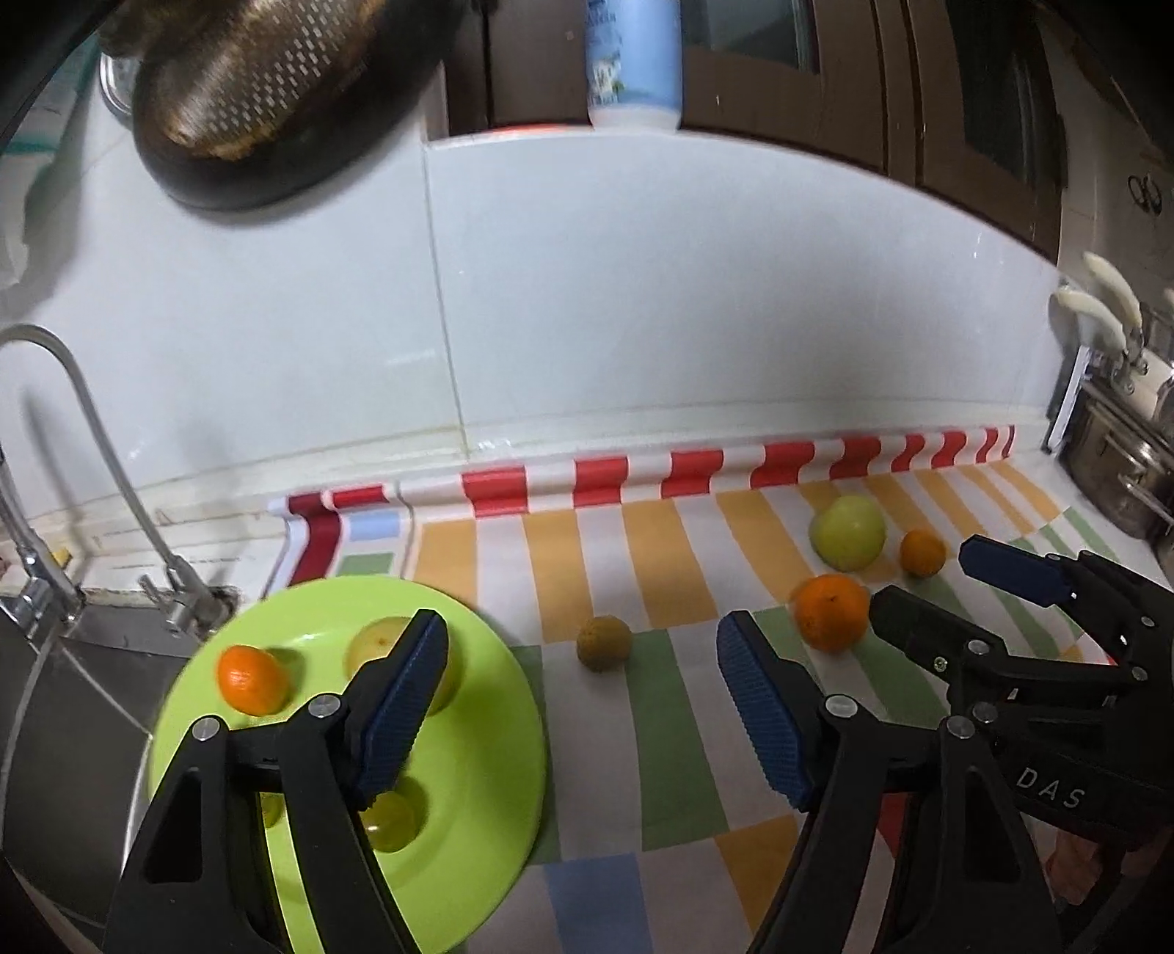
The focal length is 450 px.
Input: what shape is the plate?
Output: round
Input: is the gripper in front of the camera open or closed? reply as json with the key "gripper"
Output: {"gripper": "open"}
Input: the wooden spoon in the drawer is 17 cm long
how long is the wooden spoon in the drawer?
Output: 17 cm
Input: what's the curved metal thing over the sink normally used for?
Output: running water
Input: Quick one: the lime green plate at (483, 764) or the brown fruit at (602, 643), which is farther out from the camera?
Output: The brown fruit.
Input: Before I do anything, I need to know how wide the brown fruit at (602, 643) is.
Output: ~2.7 cm.
